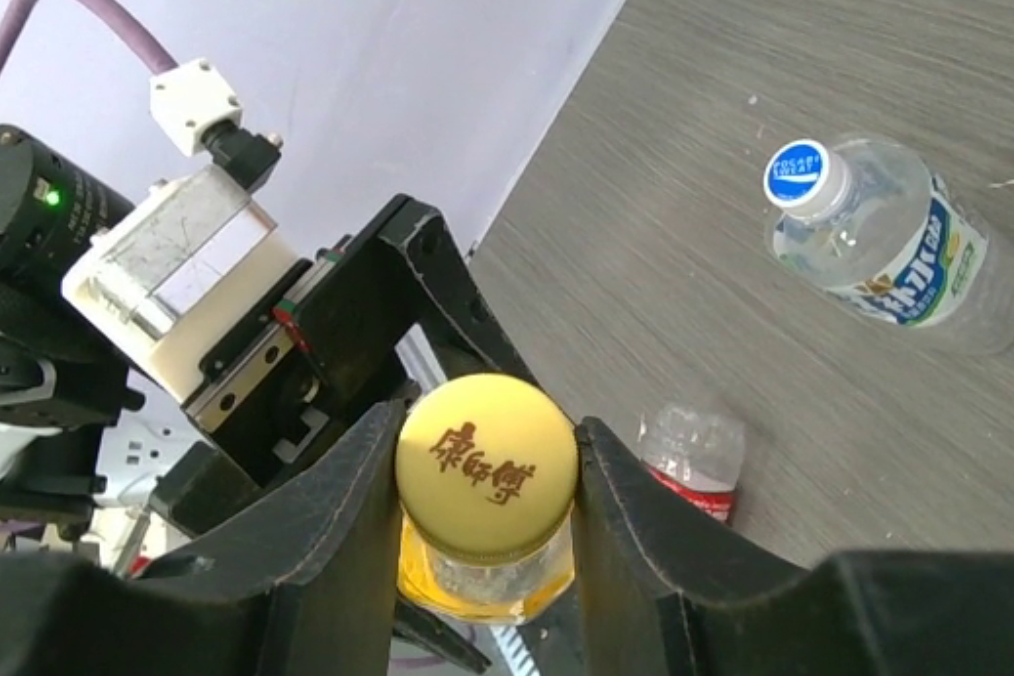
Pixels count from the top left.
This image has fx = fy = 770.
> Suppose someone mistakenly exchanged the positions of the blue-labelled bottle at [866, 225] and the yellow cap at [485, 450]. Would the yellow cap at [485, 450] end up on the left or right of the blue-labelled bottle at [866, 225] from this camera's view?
right
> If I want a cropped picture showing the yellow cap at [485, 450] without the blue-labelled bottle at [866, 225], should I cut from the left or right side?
right
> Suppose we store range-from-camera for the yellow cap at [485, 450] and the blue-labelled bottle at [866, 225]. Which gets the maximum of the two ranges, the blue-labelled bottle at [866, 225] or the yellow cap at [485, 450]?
the blue-labelled bottle
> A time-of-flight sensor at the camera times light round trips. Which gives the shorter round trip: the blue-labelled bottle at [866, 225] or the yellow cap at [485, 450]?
the yellow cap
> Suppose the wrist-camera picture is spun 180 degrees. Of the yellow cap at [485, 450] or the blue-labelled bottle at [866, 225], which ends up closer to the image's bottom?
the blue-labelled bottle
